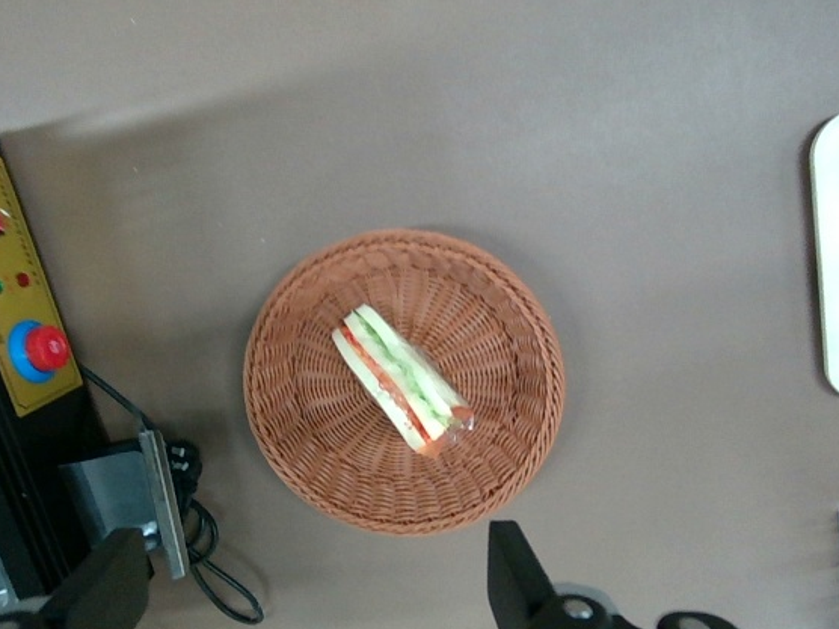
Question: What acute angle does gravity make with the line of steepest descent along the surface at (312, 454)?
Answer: Around 38 deg.

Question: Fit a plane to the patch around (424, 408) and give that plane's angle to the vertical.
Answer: Around 51 deg.

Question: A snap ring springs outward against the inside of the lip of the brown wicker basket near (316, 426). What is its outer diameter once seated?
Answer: Around 27.3 centimeters.

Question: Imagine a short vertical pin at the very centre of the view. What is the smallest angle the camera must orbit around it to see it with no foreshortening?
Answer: Around 78 deg.

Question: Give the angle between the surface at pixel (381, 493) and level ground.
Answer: Around 50 deg.

